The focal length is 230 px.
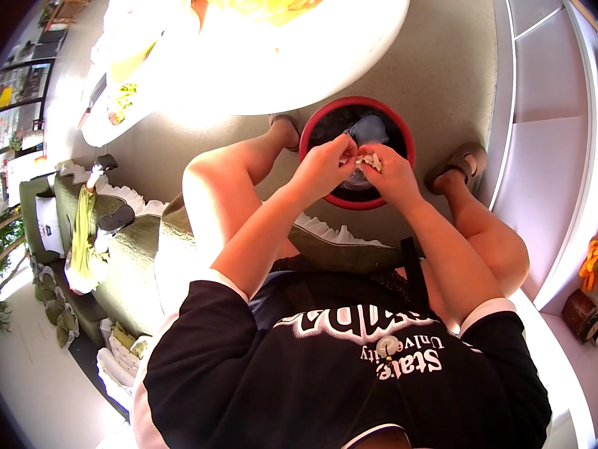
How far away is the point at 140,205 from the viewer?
75.4 cm

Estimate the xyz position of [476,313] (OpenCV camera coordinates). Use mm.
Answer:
(237, 120, 223)

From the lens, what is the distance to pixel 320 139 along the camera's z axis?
1.559 ft

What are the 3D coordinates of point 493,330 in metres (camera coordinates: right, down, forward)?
(0.237, 0.130, 0.183)

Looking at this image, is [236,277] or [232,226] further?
[232,226]

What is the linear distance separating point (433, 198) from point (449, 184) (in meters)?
0.18

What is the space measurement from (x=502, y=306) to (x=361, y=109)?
43.4 centimetres

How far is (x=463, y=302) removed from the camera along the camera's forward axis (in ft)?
0.82

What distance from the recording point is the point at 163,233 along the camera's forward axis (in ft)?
1.78

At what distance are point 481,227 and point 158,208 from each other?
100.7 centimetres

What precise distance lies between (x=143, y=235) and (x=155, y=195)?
1.004 ft

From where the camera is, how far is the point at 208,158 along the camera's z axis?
371 mm

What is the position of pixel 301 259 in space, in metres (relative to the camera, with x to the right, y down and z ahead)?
(0.006, 0.074, 0.481)

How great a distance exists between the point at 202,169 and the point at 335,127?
0.29 metres

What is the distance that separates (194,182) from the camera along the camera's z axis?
1.172ft

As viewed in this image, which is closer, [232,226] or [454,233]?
[454,233]

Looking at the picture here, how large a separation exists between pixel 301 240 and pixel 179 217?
329 millimetres

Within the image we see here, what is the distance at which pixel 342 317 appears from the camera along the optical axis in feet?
0.78

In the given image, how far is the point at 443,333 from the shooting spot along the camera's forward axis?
190 mm

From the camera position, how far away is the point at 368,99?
0.38 metres

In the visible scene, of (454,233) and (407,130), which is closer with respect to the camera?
(454,233)
